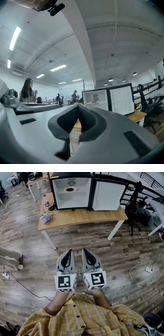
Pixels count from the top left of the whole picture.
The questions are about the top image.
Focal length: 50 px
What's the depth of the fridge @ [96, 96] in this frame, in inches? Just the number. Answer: 35.8
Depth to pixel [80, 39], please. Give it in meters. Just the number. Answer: 0.745
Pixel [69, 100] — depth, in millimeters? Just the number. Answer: 5525
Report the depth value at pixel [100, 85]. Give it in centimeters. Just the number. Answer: 609.2
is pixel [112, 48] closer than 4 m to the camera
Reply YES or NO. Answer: YES
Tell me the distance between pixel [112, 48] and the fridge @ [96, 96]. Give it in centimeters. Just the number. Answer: 319.5
